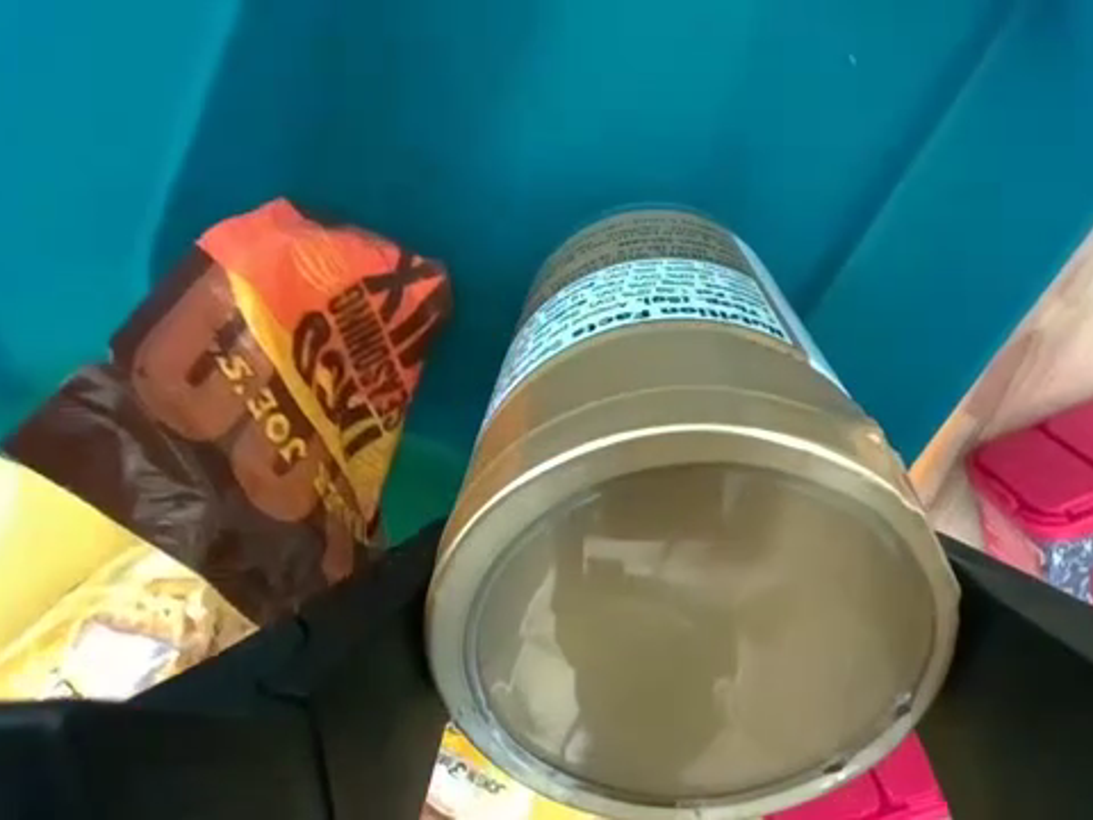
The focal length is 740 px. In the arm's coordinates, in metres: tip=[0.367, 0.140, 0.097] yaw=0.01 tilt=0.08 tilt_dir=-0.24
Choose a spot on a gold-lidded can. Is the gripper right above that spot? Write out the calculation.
Gold-lidded can: pixel (695, 593)
Going straight down, the gripper lands at: (675, 546)
Offset right in the picture ≈ -0.003 m
Offset up in the picture ≈ 0.012 m, ignoring height (the point only appears below the landing spot because of the viewpoint)
Picture right, in the arm's axes = (cos(yaw), sin(yaw)) = (cos(0.01), sin(0.01)) = (1.000, 0.010)
Picture up, in the arm's axes = (-sin(yaw), cos(yaw)) = (-0.010, 1.000)
Move = offset right × picture right + offset up × picture up = -0.003 × (1.000, 0.010) + 0.012 × (-0.010, 1.000) = (-0.003, 0.012) m
Target = tip + move = (0.367, 0.140) + (-0.003, 0.012) = (0.364, 0.152) m
Length of the move = √((-0.003)² + 0.012²) = 0.012 m
Lined up (within 0.02 m)? 0.012 < 0.02, so yes
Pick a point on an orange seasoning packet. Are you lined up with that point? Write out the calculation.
Orange seasoning packet: pixel (219, 433)
Going straight down, the gripper lands at: (675, 546)
Offset right in the picture ≈ -0.066 m
Offset up in the picture ≈ 0.017 m
Picture right, in the arm's axes = (cos(yaw), sin(yaw)) = (cos(0.01), sin(0.01)) = (1.000, 0.010)
Picture up, in the arm's axes = (-sin(yaw), cos(yaw)) = (-0.010, 1.000)
Move = offset right × picture right + offset up × picture up = -0.066 × (1.000, 0.010) + 0.017 × (-0.010, 1.000) = (-0.066, 0.016) m
Target = tip + move = (0.367, 0.140) + (-0.066, 0.016) = (0.301, 0.156) m
Length of the move = √((-0.066)² + 0.016²) = 0.068 m
Lined up (within 0.02 m)? 0.068 ≥ 0.02, so no
